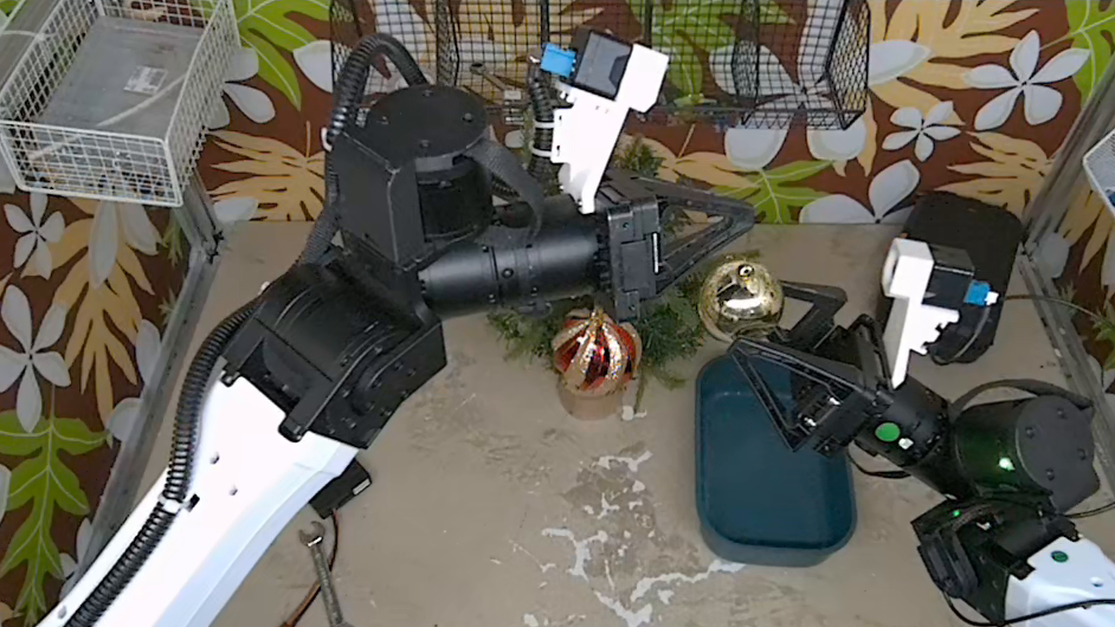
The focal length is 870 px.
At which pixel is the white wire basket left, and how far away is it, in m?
(113, 84), 0.874 m
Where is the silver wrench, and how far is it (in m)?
(311, 534), 0.939 m
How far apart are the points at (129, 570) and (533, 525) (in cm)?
59.1
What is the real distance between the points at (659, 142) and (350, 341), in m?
0.821
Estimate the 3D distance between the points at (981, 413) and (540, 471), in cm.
55.1
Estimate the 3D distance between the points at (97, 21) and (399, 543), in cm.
65.4
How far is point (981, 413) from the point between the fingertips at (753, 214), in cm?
19.9
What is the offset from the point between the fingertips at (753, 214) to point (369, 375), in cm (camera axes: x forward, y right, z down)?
-9.8, -19.9, 8.7
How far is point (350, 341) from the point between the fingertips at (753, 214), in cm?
24.0
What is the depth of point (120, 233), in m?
1.062
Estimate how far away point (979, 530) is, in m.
0.583
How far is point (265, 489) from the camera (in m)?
0.397
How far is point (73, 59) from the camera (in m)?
0.896
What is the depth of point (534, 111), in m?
0.451
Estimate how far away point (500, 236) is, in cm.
45.1
